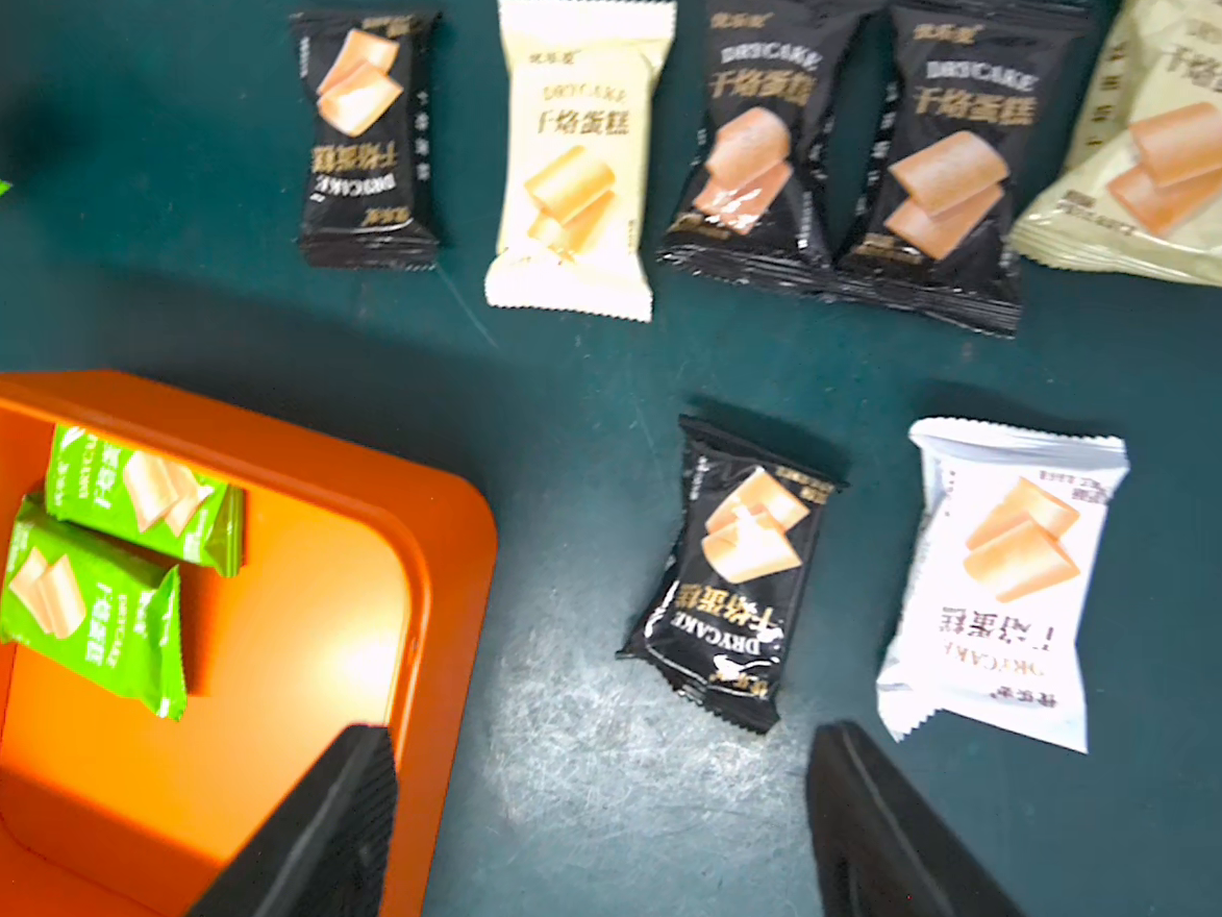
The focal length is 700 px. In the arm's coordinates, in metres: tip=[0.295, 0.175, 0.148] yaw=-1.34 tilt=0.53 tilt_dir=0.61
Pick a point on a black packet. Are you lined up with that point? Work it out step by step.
Black packet: at (742, 570)
Going straight down, the gripper lands at: (659, 559)
Gap right in the picture ~ 0.026 m
Gap up in the picture ~ 0.002 m
Picture right, in the arm's axes = (cos(yaw), sin(yaw)) = (cos(-1.34), sin(-1.34)) = (0.229, -0.973)
Picture up, in the arm's axes = (-sin(yaw), cos(yaw)) = (0.973, 0.229)
Move = gap right * picture right + gap up * picture up = 0.026 * (0.229, -0.973) + 0.002 * (0.973, 0.229) = (0.008, -0.025) m
New position = tip + move = (0.295, 0.175) + (0.008, -0.025) = (0.303, 0.150) m
Length of the move = sqrt(0.008**2 + (-0.025)**2) = 0.026 m
Lined up (within 0.02 m)? 0.026 >= 0.02, so no
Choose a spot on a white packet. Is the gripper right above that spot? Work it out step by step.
White packet: at (1001, 581)
Going straight down, the gripper lands at: (659, 559)
Gap right in the picture ~ 0.097 m
Gap up in the picture ~ 0.002 m
Picture right, in the arm's axes = (cos(yaw), sin(yaw)) = (cos(-1.34), sin(-1.34)) = (0.229, -0.973)
Picture up, in the arm's axes = (-sin(yaw), cos(yaw)) = (0.973, 0.229)
Move = gap right * picture right + gap up * picture up = 0.097 * (0.229, -0.973) + 0.002 * (0.973, 0.229) = (0.024, -0.094) m
New position = tip + move = (0.295, 0.175) + (0.024, -0.094) = (0.319, 0.081) m
Length of the move = sqrt(0.024**2 + (-0.094)**2) = 0.097 m
Lined up (within 0.02 m)? 0.097 >= 0.02, so no
